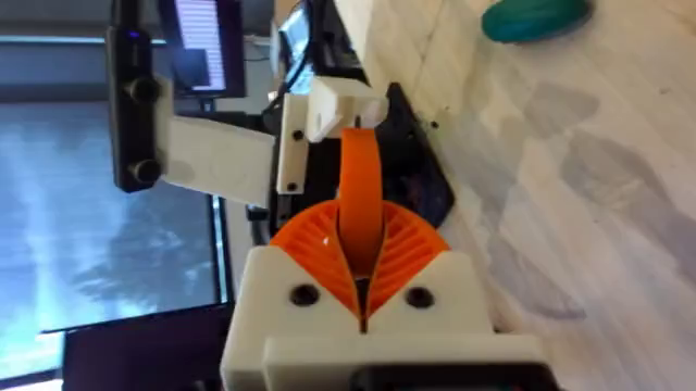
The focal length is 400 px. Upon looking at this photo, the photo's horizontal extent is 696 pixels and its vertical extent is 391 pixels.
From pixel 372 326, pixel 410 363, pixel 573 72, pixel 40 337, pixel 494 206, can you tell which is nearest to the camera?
pixel 410 363

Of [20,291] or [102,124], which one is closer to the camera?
[20,291]

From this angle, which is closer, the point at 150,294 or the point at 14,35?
the point at 150,294

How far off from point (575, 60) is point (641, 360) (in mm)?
198

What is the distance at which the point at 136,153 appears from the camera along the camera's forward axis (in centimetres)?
30.5

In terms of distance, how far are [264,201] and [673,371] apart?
283 millimetres

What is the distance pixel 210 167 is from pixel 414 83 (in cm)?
28.1

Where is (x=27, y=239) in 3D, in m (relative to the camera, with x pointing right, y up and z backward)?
(-1.550, -0.238, -1.893)

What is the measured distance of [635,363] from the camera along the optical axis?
0.248 m

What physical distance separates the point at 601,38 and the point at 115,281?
2237mm

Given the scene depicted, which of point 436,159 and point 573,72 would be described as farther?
point 436,159

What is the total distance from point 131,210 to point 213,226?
0.423 metres

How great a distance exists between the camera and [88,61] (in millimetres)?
2280

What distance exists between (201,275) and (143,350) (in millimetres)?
933

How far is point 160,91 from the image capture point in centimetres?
29.8

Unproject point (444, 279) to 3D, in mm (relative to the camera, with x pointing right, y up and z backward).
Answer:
(34, -33, -147)

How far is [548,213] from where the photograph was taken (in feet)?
1.002

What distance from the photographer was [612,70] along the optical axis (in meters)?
0.247

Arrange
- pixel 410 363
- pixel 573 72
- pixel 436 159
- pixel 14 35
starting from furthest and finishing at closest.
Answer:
pixel 14 35 > pixel 436 159 > pixel 573 72 > pixel 410 363

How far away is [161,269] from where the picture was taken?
6.722 ft

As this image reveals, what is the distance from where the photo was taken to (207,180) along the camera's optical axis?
314 millimetres

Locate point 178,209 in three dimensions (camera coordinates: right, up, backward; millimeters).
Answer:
(-945, -105, -2159)

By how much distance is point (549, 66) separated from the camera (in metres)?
0.293
